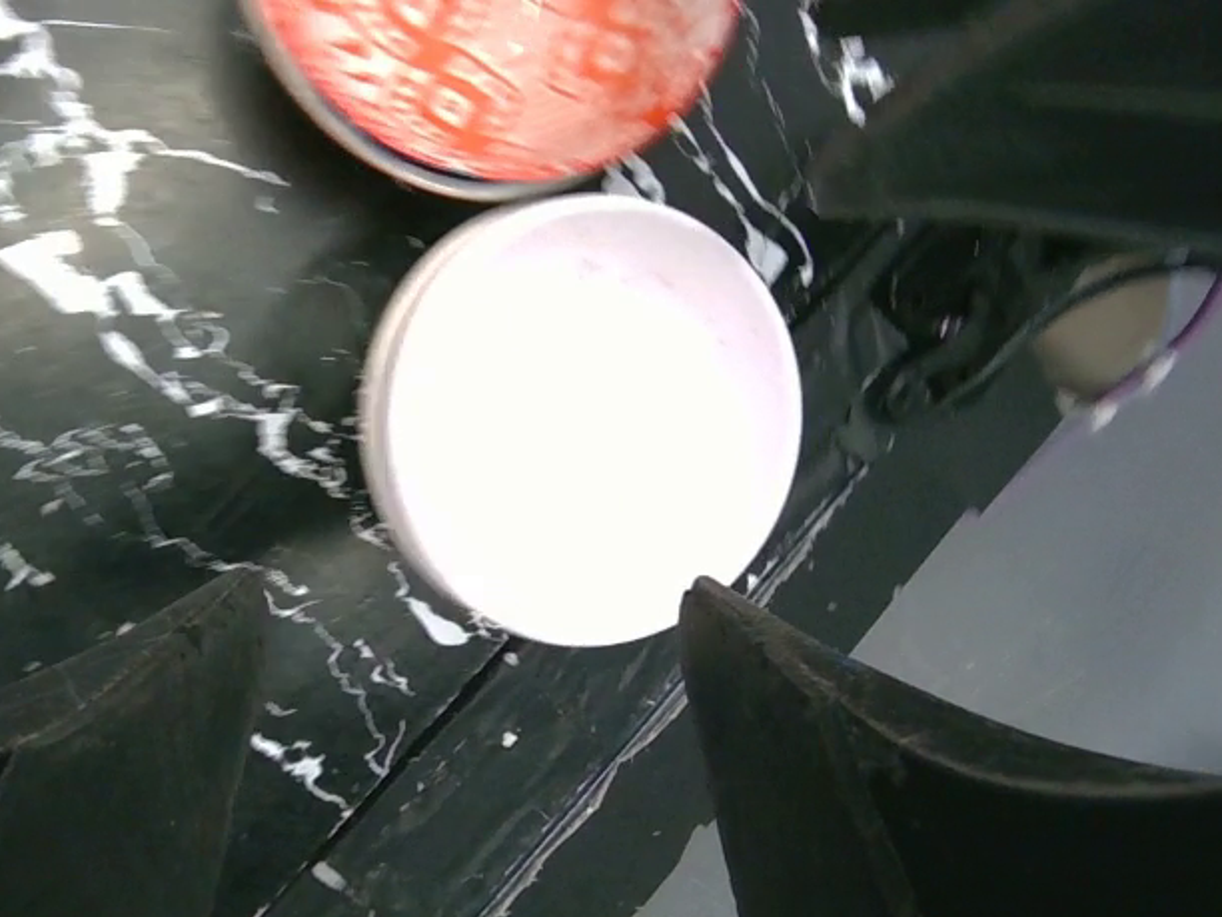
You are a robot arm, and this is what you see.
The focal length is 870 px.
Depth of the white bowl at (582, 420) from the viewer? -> ~0.211 m.
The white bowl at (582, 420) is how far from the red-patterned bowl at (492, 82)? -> ~0.105 m.
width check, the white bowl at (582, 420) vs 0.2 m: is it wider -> No.
